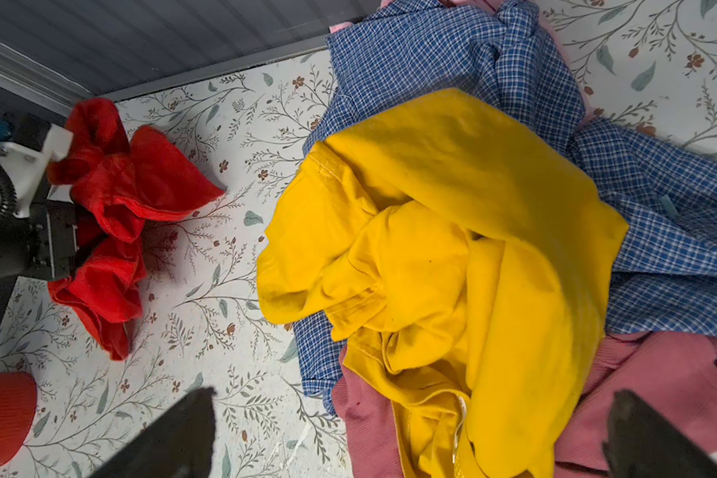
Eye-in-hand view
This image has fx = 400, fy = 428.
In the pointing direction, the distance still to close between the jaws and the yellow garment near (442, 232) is 14 cm.
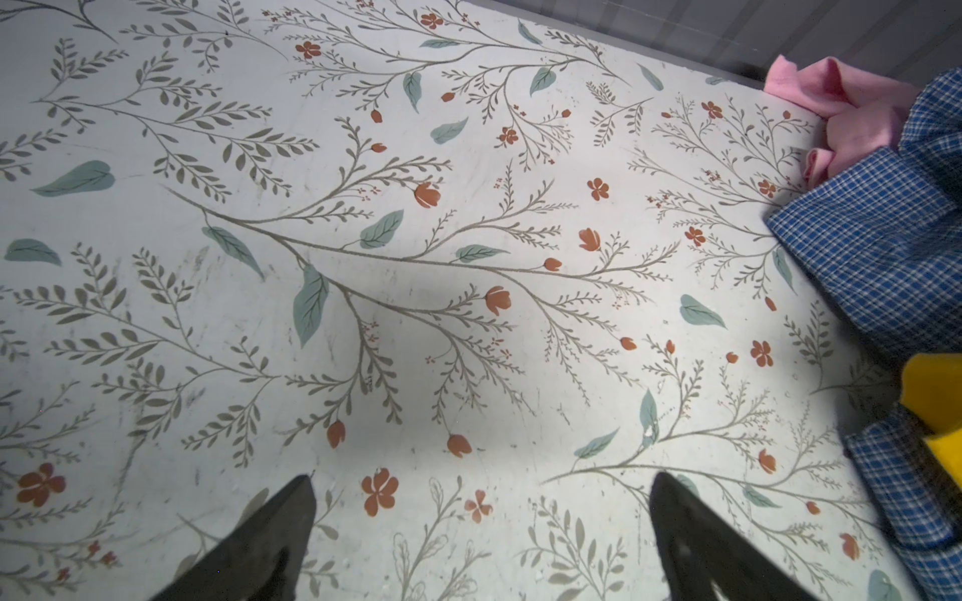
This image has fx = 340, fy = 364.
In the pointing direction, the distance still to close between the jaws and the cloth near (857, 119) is 23 cm.
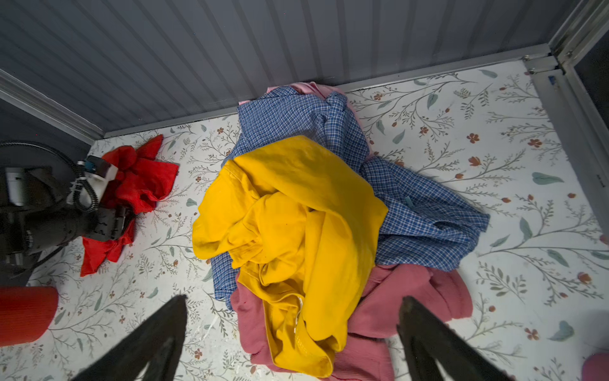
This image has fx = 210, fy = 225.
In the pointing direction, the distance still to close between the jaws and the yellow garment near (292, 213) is 15 cm.
